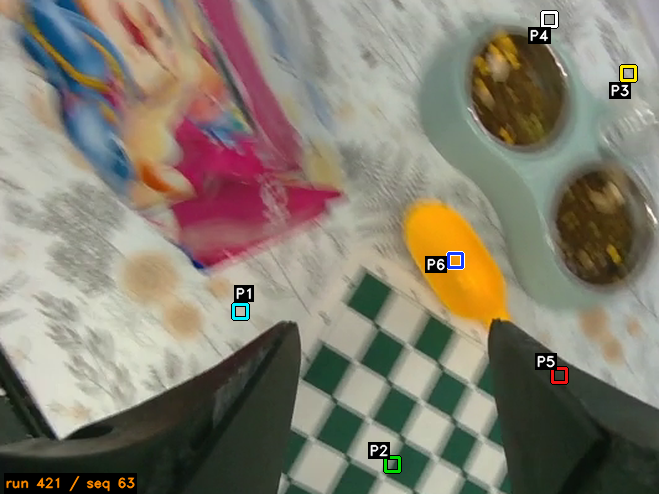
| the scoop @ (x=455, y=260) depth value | 45.9 cm |
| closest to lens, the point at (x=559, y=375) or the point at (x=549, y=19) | the point at (x=559, y=375) |
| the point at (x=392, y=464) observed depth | 47.1 cm |
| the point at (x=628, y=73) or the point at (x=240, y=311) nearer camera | the point at (x=240, y=311) |
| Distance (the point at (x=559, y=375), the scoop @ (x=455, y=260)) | 37.0 cm |
